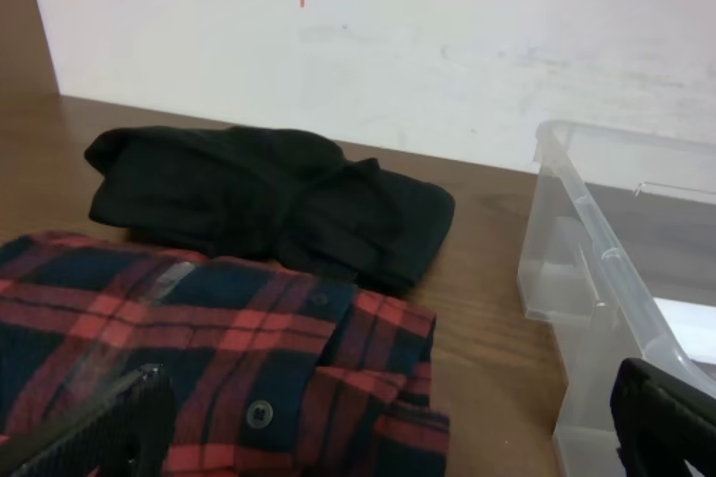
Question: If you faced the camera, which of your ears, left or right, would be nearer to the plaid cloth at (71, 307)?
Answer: Right

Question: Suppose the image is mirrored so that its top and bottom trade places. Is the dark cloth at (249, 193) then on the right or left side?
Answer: Left

